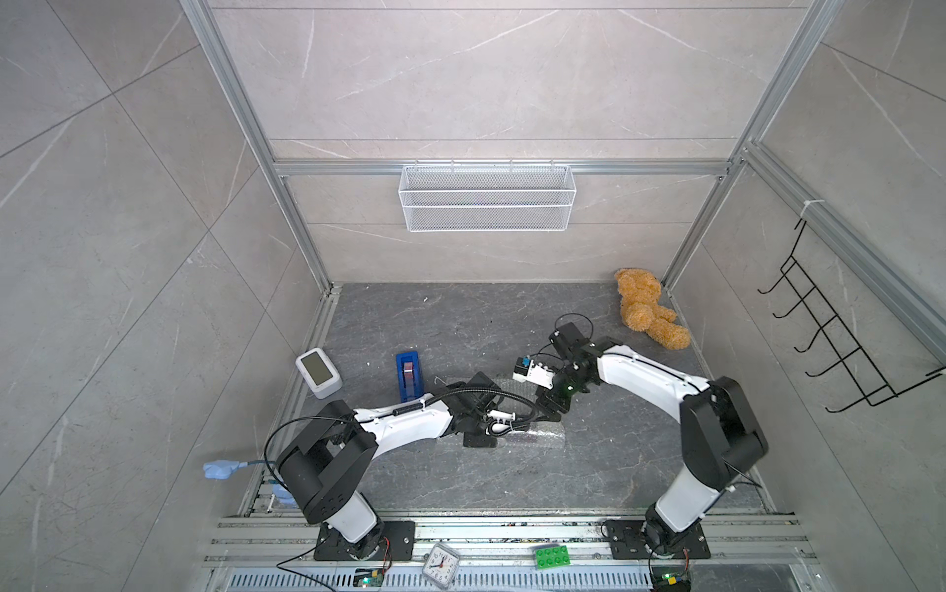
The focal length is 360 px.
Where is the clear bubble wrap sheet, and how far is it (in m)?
(546, 434), 0.842 m
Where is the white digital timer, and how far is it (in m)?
(320, 373), 0.964 m
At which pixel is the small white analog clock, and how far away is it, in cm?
(441, 563), 70.8 cm
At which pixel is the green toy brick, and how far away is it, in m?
(556, 557), 0.701 m
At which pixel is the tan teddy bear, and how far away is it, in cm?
(636, 304), 96.9 cm
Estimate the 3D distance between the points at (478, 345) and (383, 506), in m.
0.48
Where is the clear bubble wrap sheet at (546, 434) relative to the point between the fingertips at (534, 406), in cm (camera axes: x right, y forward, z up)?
2.3, -3.3, -5.6
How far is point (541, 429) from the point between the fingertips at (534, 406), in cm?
5.7
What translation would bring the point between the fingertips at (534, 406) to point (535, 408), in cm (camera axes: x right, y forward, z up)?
-0.9, -7.6, 1.5
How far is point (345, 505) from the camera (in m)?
0.48
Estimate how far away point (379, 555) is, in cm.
72.8
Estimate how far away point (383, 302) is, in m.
1.18
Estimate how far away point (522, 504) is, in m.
0.80
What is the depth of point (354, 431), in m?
0.49
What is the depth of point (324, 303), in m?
1.25
